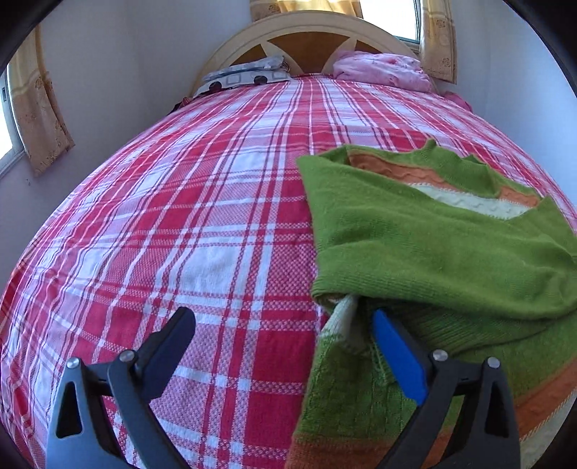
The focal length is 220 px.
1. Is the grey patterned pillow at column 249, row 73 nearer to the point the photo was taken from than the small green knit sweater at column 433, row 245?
Nope.
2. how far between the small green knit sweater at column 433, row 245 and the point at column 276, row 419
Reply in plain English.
In the real scene, the small green knit sweater at column 433, row 245 and the point at column 276, row 419 are separated by 5.3 in, point to point.
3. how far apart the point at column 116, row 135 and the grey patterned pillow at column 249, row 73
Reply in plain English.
From the point at column 116, row 135 to the grey patterned pillow at column 249, row 73 it is 39.3 in.
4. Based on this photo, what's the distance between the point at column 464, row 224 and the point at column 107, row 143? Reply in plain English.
Straight-line distance, the point at column 464, row 224 to the point at column 107, row 143: 67.6 in.
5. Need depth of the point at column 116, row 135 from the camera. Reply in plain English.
Measured from the camera, the point at column 116, row 135 is 42.6 in away.
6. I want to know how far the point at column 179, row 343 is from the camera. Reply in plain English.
Relative to the camera, the point at column 179, row 343 sits at a depth of 3.4 in.
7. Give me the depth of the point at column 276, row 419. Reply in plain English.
The point at column 276, row 419 sits 3.3 in from the camera.
